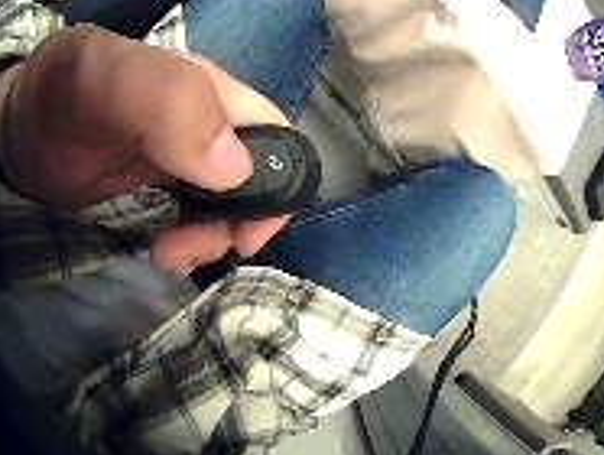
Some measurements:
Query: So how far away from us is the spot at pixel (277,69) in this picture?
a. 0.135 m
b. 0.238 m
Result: b
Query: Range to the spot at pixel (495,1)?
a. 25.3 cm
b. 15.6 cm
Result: b
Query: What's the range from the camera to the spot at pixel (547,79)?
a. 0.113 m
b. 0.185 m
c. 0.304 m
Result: b
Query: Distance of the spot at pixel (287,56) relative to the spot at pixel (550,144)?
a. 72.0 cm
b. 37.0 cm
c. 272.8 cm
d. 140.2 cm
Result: b
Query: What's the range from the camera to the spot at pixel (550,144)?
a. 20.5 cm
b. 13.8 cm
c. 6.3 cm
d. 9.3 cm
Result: a
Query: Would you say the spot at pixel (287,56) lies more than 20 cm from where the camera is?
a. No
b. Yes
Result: b
